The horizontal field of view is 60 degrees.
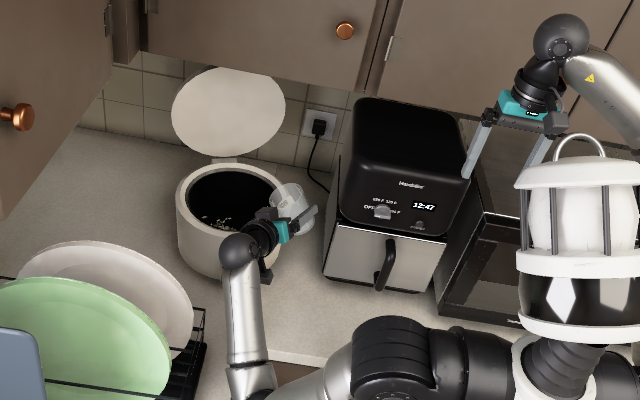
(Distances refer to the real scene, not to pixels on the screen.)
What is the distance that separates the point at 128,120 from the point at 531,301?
1263 mm

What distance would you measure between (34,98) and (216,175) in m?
0.622

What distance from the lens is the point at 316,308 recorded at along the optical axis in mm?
1228

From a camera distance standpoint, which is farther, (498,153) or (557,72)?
(498,153)

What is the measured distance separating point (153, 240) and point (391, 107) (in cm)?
63.1

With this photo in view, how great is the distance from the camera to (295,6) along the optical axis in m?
0.968

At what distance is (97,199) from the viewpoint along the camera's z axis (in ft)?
4.459

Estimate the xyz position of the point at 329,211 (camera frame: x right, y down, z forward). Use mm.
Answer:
(23, 28, 1356)

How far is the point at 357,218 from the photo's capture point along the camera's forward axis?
1.155 m

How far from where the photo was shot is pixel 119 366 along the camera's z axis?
892 mm

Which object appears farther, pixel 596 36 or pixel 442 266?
pixel 442 266

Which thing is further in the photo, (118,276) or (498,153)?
(498,153)

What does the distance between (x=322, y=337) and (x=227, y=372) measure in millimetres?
332

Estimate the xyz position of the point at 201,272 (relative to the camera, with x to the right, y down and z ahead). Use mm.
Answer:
(-264, 162, 1229)

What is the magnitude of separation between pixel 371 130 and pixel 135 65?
2.215 ft

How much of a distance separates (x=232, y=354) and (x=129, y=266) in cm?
21.7

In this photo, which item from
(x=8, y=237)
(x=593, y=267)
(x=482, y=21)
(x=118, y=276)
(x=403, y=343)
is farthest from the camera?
(x=8, y=237)

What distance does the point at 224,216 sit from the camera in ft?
4.421

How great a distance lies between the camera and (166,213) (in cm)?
136.6

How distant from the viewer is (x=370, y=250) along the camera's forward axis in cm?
121.0

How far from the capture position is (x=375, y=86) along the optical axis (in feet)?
3.546

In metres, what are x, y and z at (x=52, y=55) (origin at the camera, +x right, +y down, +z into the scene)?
(-0.347, -0.188, 0.716)

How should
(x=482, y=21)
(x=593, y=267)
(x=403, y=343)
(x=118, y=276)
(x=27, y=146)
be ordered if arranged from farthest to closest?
(x=482, y=21), (x=118, y=276), (x=27, y=146), (x=403, y=343), (x=593, y=267)
